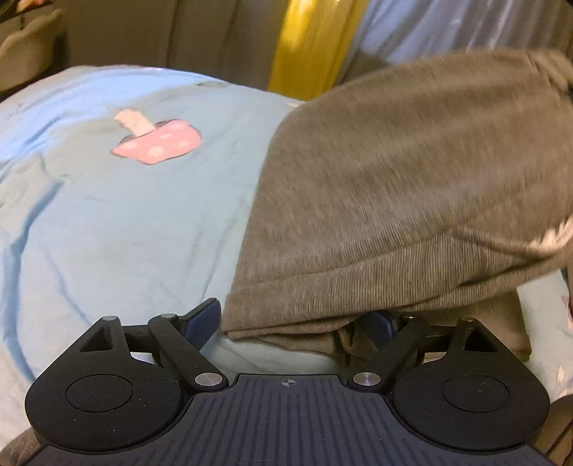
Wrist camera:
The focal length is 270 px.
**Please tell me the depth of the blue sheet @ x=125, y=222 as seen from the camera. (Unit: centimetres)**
Around 19.9 cm

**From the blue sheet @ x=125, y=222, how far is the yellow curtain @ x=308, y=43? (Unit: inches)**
Around 41.3 in

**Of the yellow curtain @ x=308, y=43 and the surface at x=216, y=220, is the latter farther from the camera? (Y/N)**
N

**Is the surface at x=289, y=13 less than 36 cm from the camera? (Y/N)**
N

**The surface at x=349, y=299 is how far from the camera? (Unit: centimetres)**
Around 11.2 cm

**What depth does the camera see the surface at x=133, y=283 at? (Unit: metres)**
Around 0.170 m

